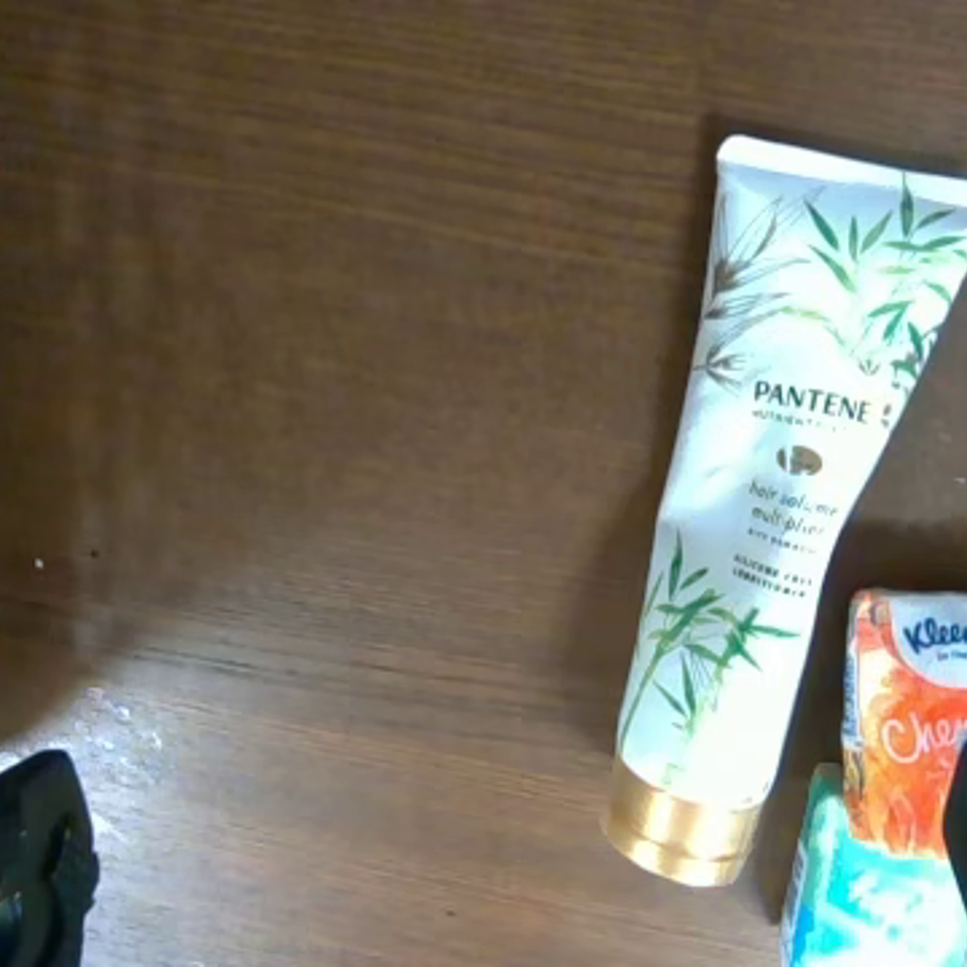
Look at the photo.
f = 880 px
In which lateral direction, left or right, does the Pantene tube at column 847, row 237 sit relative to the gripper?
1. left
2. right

2

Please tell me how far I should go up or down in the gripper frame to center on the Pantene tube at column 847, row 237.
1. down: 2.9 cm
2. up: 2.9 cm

2

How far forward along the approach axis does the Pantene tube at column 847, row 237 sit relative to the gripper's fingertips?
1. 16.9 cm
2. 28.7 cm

1

